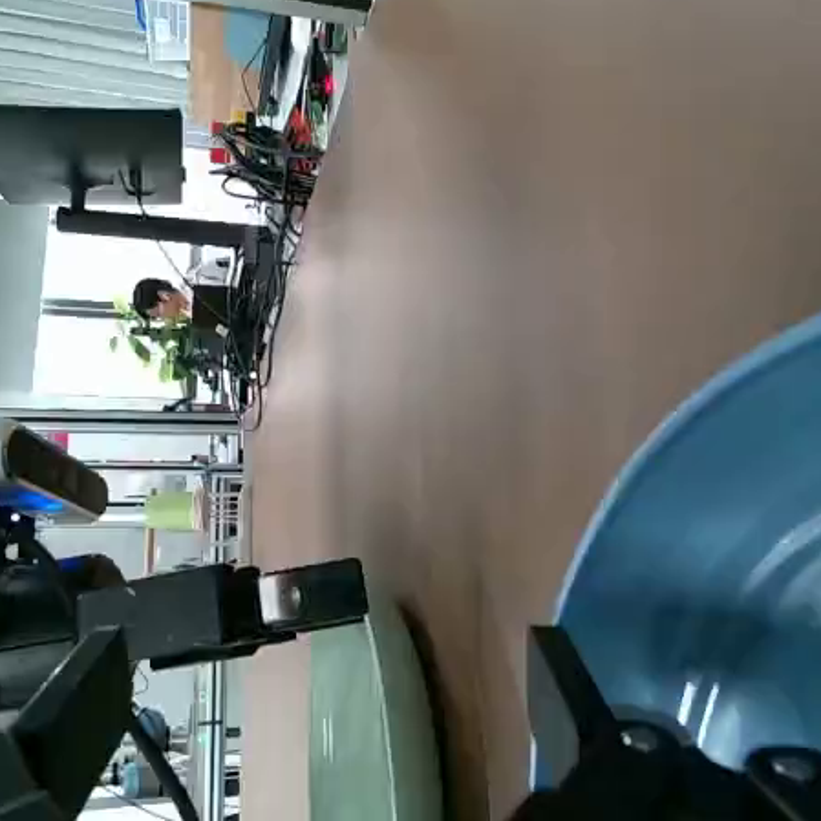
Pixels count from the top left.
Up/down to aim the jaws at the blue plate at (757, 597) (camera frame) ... up
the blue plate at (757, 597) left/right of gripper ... right
